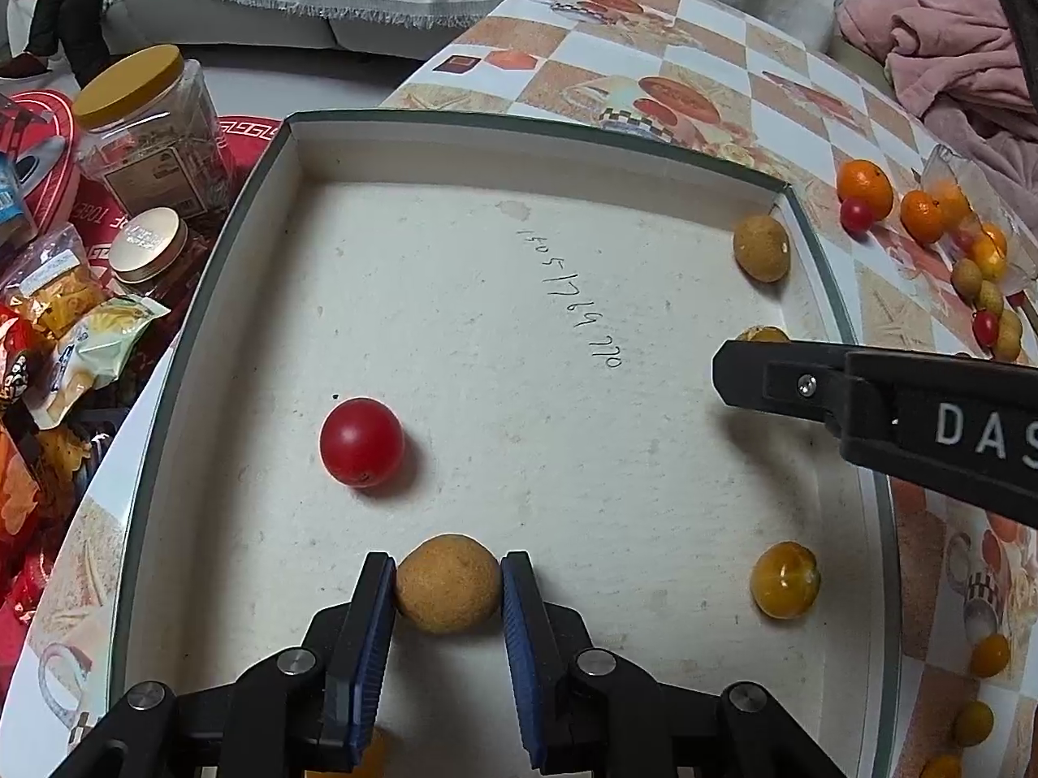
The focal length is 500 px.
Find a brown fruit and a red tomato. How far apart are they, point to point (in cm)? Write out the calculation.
Brown fruit: at (450, 581), depth ≈ 10.8 cm
Red tomato: at (360, 442), depth ≈ 12.3 cm
Difference in the image plane ≈ 3.8 cm
Depth difference = 12.3 − 10.8 = 1.5 cm
Total distance = √(difference in the image plane² + depth difference²) = √(3.8² + 1.5²) = 4.1 cm
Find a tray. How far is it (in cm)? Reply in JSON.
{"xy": [382, 262], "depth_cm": 16.8}
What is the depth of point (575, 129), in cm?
15.8
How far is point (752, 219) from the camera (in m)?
0.160
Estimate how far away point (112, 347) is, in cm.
28.0
